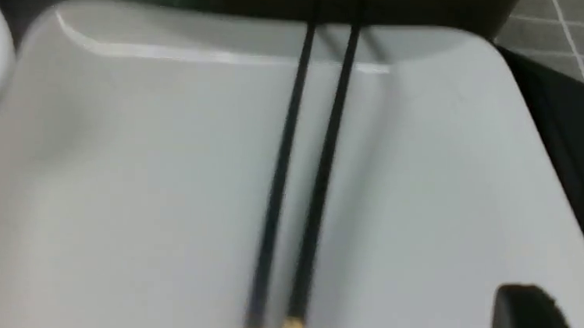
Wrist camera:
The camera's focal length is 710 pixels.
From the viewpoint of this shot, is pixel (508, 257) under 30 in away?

Yes.

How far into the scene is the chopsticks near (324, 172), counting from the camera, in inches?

Around 12 in.

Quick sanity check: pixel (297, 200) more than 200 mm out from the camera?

Yes.

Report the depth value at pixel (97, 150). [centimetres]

Around 31 cm.

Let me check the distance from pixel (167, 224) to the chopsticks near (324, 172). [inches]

Around 3 in.

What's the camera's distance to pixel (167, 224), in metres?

Around 0.28 m.

